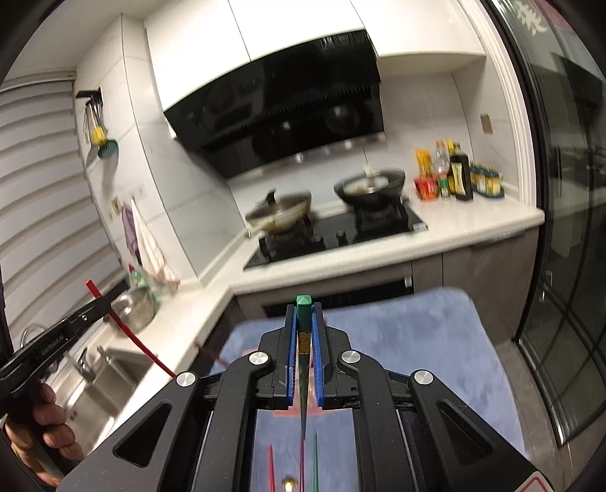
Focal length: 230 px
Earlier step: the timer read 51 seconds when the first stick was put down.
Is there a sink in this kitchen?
Yes, there is a metal sink on the left.
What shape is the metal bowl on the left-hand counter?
Round
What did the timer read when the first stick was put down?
It read 51 seconds.
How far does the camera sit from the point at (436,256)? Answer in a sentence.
The camera is 28.6 inches from the point at (436,256).
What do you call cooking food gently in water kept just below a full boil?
Simmering
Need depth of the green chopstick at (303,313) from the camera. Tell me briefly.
Approximately 4.3 inches.
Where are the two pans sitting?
The two pans are on the black stove.
